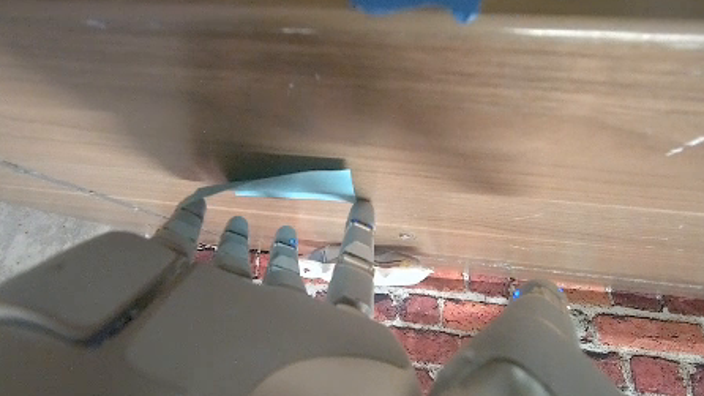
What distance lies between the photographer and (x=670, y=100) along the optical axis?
0.08 meters

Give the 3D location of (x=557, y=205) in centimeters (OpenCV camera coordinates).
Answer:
(9.5, 0.4, 17.4)

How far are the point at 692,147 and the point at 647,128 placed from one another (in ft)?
0.07

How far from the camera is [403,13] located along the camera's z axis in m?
0.07

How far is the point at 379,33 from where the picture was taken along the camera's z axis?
0.07 m

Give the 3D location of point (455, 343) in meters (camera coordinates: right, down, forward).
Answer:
(0.212, 0.282, 0.748)

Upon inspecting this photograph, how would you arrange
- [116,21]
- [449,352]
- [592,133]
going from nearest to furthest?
[116,21]
[592,133]
[449,352]

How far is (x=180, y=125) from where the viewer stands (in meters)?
0.12

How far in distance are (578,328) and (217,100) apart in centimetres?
84.0

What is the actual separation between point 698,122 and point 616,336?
0.80 m

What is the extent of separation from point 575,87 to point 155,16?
8.8 centimetres

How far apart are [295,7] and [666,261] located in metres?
0.37

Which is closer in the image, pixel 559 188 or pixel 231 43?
pixel 231 43

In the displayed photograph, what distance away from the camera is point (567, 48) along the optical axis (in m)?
0.07

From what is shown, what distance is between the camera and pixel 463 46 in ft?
0.23

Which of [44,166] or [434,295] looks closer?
[44,166]

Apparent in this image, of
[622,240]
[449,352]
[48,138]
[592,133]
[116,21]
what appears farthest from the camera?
[449,352]

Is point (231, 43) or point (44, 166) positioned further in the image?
point (44, 166)

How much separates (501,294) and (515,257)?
1.396ft

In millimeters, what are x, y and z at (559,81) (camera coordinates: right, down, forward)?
(43, -22, 78)

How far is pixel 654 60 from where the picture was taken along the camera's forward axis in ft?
0.23

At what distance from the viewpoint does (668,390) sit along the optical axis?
67.8cm

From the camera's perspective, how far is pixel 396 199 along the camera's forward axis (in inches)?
7.44
